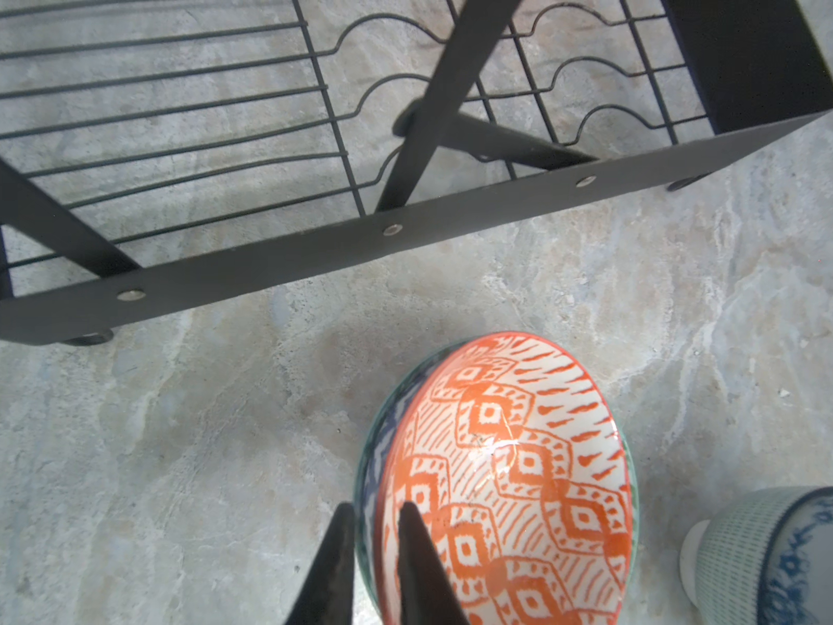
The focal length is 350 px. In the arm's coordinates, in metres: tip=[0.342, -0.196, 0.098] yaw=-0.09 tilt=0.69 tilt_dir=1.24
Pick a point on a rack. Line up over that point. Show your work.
Rack: pixel (11, 213)
Where the gripper would land: (374, 510)
Offset right in the picture ~ -0.079 m
Offset up in the picture ~ 0.065 m
Picture right, in the arm's axes = (cos(yaw), sin(yaw)) = (cos(-0.09), sin(-0.09)) = (0.996, -0.090)
Picture up, in the arm's axes = (-sin(yaw), cos(yaw)) = (0.090, 0.996)
Move = offset right * picture right + offset up * picture up = -0.079 * (0.996, -0.090) + 0.065 * (0.090, 0.996) = (-0.073, 0.072) m
Target = tip + move = (0.342, -0.196) + (-0.073, 0.072) = (0.269, -0.124) m
Distance to move = sqrt((-0.073)**2 + 0.072**2) = 0.103 m
Lined up before the move (within 0.02 m)? 0.103 >= 0.02, so no
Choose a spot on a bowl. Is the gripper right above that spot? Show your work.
Bowl: pixel (504, 454)
Where the gripper would land: (374, 510)
Offset right in the picture ~ 0.070 m
Offset up in the picture ~ 0.005 m
Picture right, in the arm's axes = (cos(yaw), sin(yaw)) = (cos(-0.09), sin(-0.09)) = (0.996, -0.090)
Picture up, in the arm's axes = (-sin(yaw), cos(yaw)) = (0.090, 0.996)
Move = offset right * picture right + offset up * picture up = 0.070 * (0.996, -0.090) + 0.005 * (0.090, 0.996) = (0.070, -0.001) m
Target = tip + move = (0.342, -0.196) + (0.070, -0.001) = (0.412, -0.197) m
Distance to move = sqrt(0.070**2 + (-0.001)**2) = 0.070 m
Lined up (within 0.02 m)? 0.070 >= 0.02, so no
